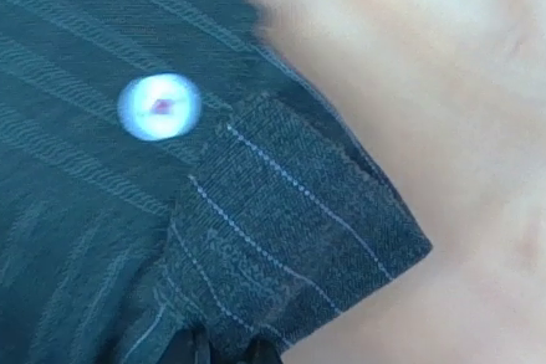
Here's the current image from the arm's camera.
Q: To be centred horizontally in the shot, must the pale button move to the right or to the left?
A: right
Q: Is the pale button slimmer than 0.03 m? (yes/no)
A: yes
